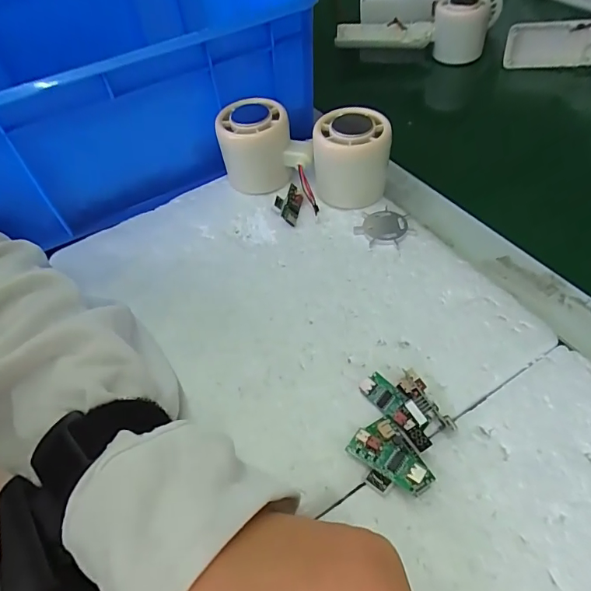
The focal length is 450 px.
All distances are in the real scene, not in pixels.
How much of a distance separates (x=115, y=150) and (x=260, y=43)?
0.431ft

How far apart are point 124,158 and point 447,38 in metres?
0.376

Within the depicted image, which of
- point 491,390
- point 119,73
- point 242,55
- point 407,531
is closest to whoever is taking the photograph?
point 407,531

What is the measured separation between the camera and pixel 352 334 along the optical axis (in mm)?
277

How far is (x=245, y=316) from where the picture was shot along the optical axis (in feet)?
0.962

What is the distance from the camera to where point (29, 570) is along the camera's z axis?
0.185 meters

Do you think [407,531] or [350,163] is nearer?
[407,531]

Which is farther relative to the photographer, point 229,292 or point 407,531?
point 229,292

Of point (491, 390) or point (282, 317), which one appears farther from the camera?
point (282, 317)

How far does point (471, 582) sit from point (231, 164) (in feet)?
1.021

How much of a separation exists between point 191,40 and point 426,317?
9.17 inches

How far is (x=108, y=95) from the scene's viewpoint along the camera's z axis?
30.1 cm

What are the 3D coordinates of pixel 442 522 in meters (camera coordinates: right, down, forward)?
(0.068, 0.106, 0.210)

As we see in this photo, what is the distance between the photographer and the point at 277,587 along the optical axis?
0.467 feet

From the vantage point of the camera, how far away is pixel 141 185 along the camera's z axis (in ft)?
1.201

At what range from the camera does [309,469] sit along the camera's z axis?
23.0 centimetres

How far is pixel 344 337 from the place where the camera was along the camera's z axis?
0.906 ft

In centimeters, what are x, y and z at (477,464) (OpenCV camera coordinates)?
(9.1, 8.4, 22.4)

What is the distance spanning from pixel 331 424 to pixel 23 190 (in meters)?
0.274

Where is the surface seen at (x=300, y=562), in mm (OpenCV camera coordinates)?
(2, 88, 149)

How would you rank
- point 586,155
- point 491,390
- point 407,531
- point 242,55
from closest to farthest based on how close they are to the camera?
1. point 407,531
2. point 491,390
3. point 242,55
4. point 586,155

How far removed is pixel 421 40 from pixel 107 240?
0.402m

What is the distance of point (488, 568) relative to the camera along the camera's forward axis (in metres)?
0.197
